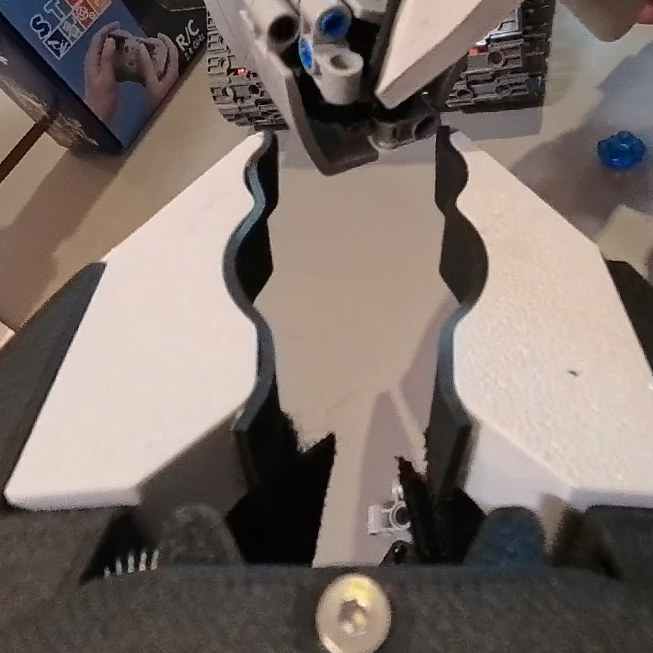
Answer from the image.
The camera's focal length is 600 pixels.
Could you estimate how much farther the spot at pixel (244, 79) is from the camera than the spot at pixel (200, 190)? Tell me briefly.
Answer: About 16.3 centimetres.
